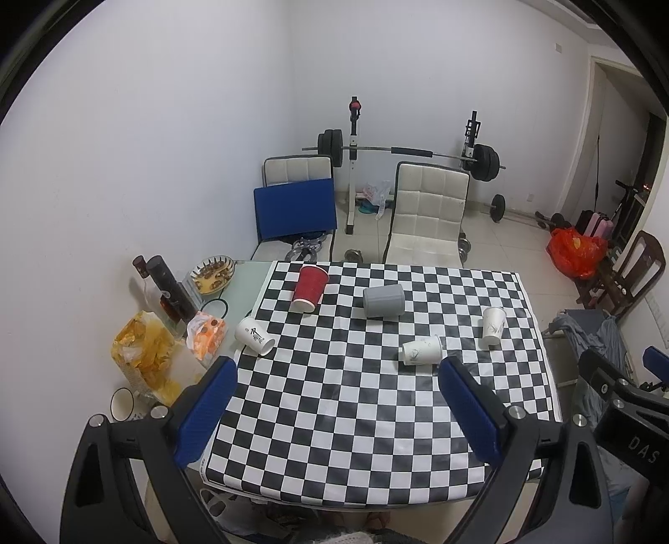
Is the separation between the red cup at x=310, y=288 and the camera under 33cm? No.
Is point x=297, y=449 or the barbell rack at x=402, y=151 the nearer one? Point x=297, y=449.
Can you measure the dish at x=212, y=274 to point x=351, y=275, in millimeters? Around 482mm.
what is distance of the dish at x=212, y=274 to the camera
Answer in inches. Around 32.6in.
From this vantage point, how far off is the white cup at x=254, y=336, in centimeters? Around 60.8cm.
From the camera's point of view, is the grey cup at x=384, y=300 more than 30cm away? Yes.
